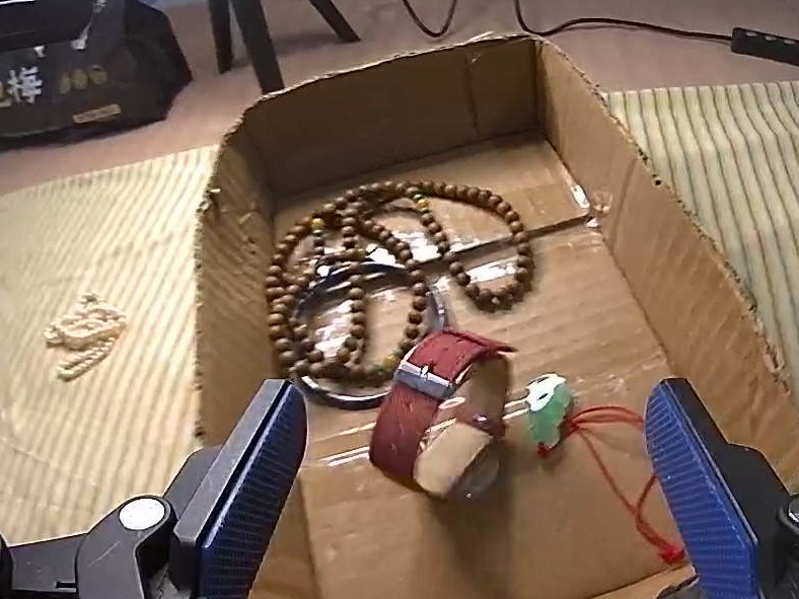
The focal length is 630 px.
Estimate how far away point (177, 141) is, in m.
0.41
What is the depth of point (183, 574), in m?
0.06
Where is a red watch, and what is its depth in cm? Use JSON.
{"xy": [451, 364], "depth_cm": 18.4}
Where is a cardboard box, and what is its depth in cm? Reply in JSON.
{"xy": [378, 579], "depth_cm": 19.3}
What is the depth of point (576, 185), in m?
0.31
